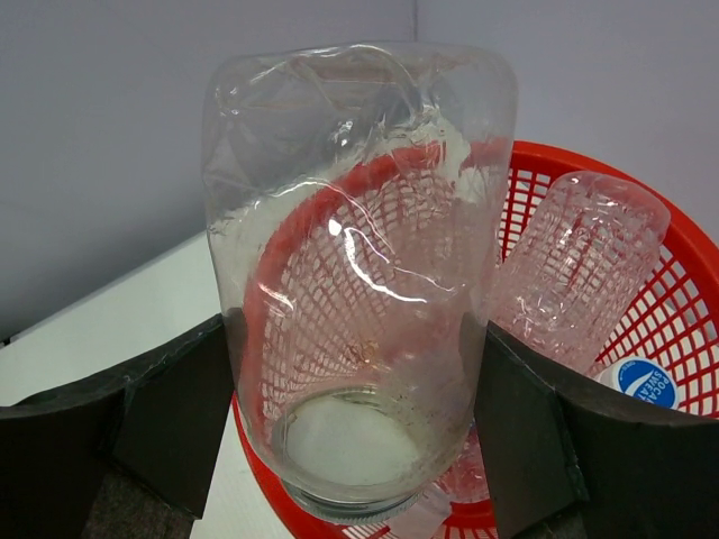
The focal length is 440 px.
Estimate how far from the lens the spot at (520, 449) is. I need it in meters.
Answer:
The depth is 0.090 meters.
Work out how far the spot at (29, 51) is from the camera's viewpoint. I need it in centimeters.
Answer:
Somewhere near 38.2 centimeters.
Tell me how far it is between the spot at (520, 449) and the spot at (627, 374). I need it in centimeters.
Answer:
Around 14.4 centimeters.
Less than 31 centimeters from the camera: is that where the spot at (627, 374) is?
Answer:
yes
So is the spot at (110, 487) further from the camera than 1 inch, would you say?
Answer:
yes
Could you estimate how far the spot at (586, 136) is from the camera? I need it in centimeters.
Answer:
Roughly 41.2 centimeters.
